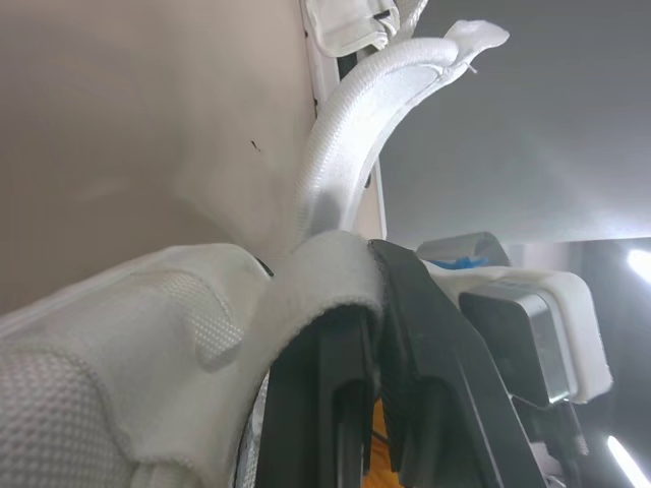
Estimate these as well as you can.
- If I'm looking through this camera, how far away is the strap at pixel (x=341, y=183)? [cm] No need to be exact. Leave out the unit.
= 10
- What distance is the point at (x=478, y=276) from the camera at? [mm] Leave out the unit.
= 166
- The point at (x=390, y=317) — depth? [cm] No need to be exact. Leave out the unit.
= 6
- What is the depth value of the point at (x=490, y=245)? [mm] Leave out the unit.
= 238
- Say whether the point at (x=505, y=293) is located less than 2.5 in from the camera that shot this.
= No.
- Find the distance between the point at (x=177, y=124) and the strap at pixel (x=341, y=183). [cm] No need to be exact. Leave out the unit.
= 7
